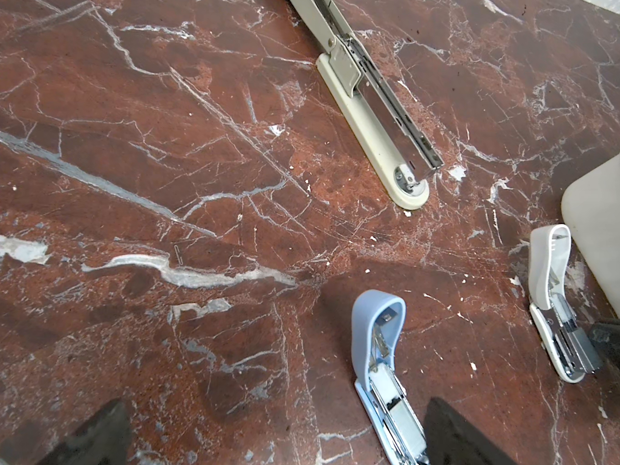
Question for the scene: gripper goes 0.09 m ahead in its facing direction — is the blue stapler at 379,308 still beyond it? Write 1 for yes and 0 for no.
0
How far to the left or right of where the gripper is pointing is the blue stapler at 379,308?
Best guess: 0.052 m to the right.
